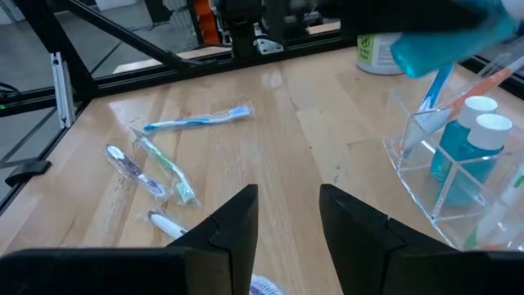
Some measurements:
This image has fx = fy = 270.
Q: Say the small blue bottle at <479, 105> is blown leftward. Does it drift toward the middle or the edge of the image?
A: the middle
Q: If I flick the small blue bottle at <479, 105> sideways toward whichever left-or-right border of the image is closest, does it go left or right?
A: right
